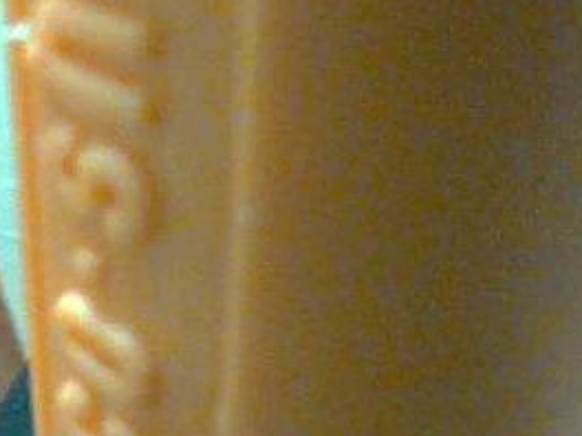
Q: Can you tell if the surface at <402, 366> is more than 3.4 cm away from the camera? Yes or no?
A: yes
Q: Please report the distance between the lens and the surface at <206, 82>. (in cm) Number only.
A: 4.9
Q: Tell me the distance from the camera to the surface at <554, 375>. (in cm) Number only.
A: 5.7
